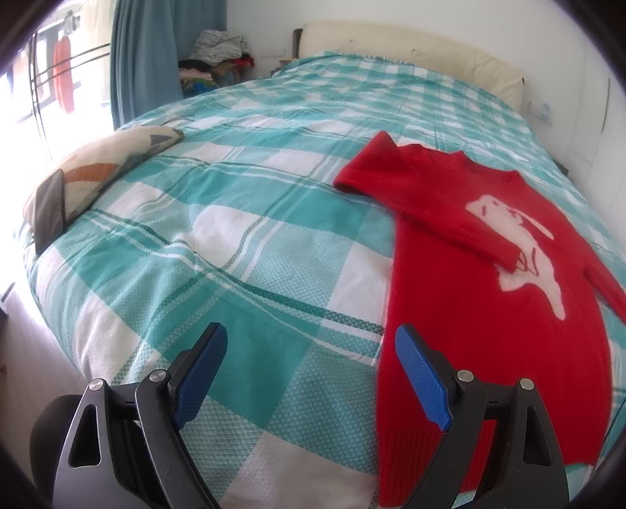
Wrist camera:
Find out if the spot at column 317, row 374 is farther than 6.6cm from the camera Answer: Yes
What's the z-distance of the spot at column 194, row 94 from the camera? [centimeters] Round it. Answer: 140cm
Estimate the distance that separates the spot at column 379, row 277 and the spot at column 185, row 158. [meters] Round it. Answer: 0.38m
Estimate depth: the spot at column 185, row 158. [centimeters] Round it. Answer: 36cm
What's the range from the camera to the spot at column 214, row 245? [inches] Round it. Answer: 8in
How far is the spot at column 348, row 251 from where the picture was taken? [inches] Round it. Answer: 8in
